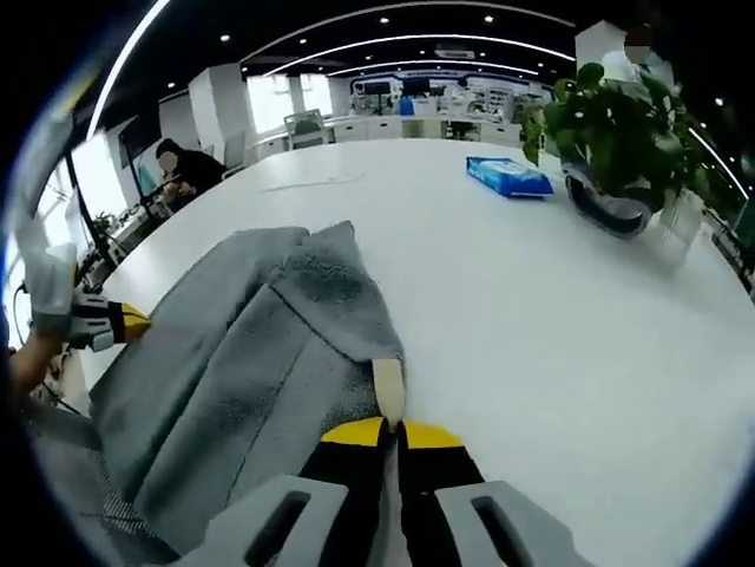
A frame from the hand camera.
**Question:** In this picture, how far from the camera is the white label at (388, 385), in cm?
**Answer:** Roughly 12.3 centimeters.

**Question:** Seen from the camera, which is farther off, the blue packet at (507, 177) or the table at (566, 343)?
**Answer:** The blue packet.

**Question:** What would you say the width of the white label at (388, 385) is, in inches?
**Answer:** Roughly 0.6 inches.

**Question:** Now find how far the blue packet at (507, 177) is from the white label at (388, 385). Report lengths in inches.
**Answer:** Roughly 15.1 inches.

